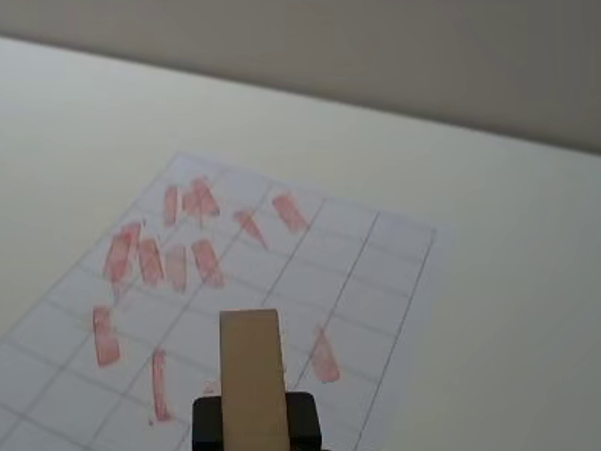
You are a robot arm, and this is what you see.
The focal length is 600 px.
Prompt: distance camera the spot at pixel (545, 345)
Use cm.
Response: 33.8cm.

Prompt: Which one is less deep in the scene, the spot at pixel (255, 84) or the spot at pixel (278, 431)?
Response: The spot at pixel (278, 431).

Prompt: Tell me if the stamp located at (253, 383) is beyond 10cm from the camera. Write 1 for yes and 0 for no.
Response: 1

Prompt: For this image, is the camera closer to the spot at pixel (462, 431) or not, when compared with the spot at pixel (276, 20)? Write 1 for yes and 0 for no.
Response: 1

